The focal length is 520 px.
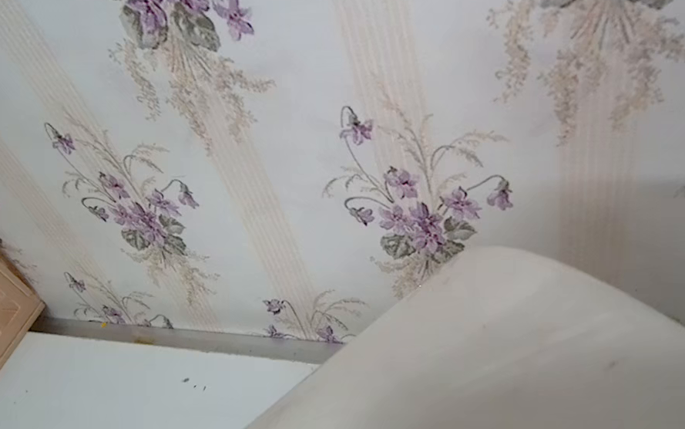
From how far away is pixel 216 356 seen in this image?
468 mm

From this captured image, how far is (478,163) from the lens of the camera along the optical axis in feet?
0.982

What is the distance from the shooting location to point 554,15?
0.765ft

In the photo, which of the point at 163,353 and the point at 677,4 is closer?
the point at 677,4

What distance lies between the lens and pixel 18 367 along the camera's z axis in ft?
1.742

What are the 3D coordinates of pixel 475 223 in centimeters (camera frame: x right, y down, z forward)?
(8.8, 0.6, 32.9)

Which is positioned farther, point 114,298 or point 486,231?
point 114,298

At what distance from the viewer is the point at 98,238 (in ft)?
1.565

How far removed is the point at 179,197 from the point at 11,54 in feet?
0.429

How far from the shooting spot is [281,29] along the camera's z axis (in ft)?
0.933

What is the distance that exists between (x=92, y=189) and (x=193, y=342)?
157 millimetres

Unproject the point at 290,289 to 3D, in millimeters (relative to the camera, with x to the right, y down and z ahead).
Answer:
(-41, 59, 439)

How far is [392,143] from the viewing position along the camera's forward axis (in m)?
0.310

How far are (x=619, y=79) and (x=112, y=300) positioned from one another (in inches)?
19.18

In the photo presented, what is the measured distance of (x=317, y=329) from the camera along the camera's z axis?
461 millimetres

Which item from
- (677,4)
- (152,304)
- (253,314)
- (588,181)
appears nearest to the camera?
(677,4)

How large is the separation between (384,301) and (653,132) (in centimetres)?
22.7
